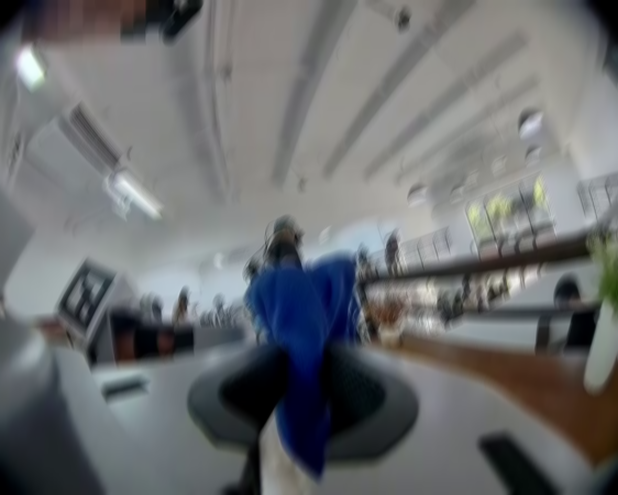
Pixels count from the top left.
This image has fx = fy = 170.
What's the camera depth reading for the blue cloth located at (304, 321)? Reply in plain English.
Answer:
Looks like 9 centimetres.
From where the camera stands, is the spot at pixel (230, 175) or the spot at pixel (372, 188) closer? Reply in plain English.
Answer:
The spot at pixel (230, 175) is in front.
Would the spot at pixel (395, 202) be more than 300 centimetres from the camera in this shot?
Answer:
yep
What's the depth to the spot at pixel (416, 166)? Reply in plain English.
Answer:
The depth is 447 centimetres.
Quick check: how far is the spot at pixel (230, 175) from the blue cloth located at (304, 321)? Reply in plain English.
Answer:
Roughly 333 centimetres.
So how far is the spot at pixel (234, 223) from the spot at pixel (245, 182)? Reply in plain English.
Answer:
Looks like 100 centimetres.
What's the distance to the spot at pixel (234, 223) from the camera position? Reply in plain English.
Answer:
The spot at pixel (234, 223) sits about 374 centimetres away.
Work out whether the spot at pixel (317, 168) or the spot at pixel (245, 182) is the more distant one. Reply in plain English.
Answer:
The spot at pixel (317, 168) is the more distant one.
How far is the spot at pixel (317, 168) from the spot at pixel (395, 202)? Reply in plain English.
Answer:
My estimate is 303 centimetres.
